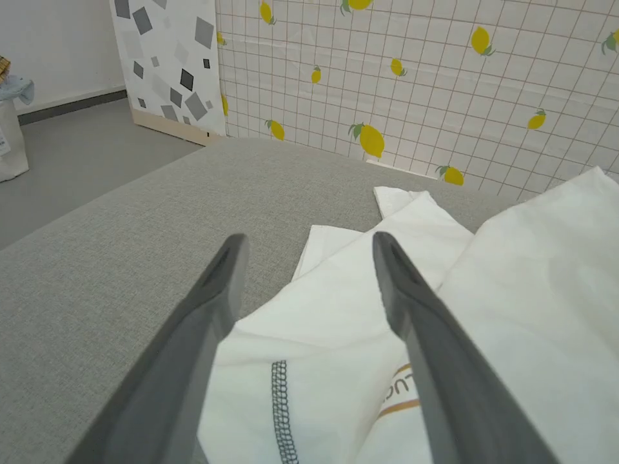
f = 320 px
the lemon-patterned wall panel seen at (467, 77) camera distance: 75.4 centimetres
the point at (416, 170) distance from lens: 92.6 centimetres
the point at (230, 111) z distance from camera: 111.7 centimetres
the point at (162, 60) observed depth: 112.1 centimetres
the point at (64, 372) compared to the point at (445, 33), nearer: The point at (64, 372)
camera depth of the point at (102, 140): 126.2 centimetres
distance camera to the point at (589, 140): 71.0 centimetres
